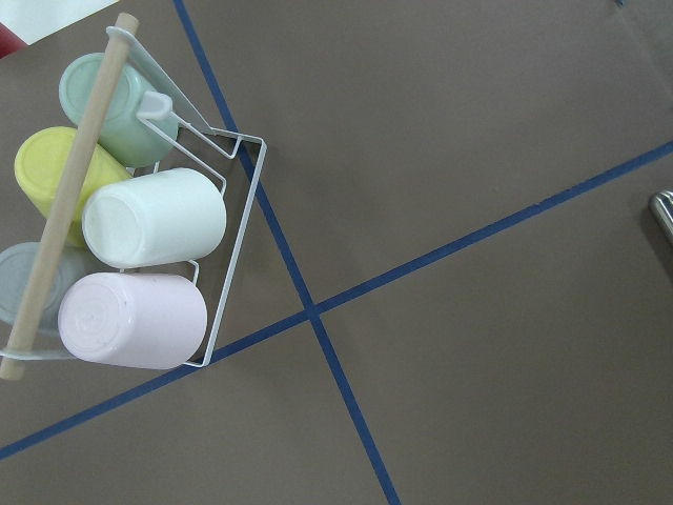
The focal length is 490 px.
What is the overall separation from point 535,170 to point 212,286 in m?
0.327

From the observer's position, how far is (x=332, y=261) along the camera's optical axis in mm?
468

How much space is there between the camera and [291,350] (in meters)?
0.458

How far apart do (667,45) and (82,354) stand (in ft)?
1.872

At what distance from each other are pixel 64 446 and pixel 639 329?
1.775ft

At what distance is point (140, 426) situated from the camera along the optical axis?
1.511 ft

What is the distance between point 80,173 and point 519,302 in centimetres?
37.0

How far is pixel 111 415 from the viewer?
46.5 cm

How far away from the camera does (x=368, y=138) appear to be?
48.4 centimetres

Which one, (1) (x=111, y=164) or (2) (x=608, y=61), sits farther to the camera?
(2) (x=608, y=61)

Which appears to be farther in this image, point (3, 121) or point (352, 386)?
point (3, 121)

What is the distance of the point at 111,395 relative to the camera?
46.8cm

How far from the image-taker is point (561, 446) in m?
0.422

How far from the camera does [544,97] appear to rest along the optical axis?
1.550ft

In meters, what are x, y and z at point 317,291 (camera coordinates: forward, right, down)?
(0.465, -0.019, 0.035)

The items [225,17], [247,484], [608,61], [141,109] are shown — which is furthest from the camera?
[225,17]

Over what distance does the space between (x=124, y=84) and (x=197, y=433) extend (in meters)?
0.307

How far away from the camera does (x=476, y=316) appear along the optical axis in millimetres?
447

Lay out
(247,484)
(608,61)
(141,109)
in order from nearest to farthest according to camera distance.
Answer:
(141,109), (247,484), (608,61)

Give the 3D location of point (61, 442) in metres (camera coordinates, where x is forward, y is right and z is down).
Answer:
(0.466, -0.263, 0.179)

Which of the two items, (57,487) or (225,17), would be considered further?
(225,17)

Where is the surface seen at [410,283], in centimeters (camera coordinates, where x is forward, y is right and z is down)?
(45.7, 6.9, 2.6)

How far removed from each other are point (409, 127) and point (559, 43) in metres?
0.169
